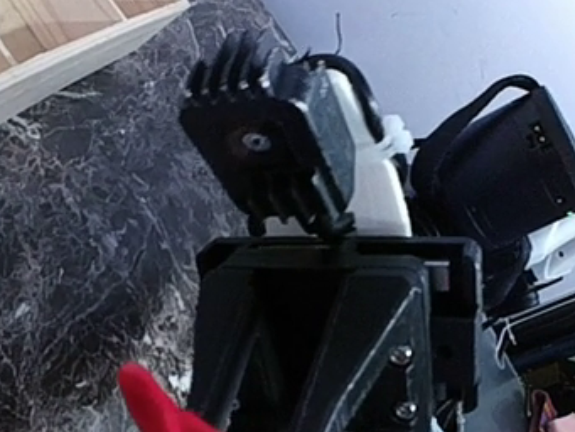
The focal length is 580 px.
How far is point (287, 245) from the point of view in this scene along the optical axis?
188mm

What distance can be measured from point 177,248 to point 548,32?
1.820 ft

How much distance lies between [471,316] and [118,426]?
157 millimetres

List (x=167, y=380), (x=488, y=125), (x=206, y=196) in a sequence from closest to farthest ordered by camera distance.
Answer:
(x=488, y=125)
(x=167, y=380)
(x=206, y=196)

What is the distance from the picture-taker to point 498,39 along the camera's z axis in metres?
0.663

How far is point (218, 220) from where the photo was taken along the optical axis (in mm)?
374

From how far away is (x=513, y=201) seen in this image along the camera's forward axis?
0.232 meters

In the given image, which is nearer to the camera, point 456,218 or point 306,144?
point 306,144

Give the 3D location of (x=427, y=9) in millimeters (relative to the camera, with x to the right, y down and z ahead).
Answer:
(167, -255, 665)

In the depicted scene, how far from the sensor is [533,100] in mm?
220

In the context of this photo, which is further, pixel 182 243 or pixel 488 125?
pixel 182 243

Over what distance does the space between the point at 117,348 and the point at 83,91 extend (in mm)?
150

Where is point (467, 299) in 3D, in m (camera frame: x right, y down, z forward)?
(0.059, 0.027, 0.181)

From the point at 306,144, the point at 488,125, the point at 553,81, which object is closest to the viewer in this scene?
the point at 306,144

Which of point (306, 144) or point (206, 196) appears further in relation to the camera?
point (206, 196)

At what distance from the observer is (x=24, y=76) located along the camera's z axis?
0.674 ft

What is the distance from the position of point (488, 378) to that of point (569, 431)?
0.183 meters

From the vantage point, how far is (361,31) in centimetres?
69.4

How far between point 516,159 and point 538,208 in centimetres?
2.4

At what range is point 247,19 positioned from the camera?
0.568 meters

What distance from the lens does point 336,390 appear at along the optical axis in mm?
138

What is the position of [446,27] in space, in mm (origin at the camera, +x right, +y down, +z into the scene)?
(191, -234, 671)

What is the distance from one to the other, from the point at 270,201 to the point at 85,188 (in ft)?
0.515
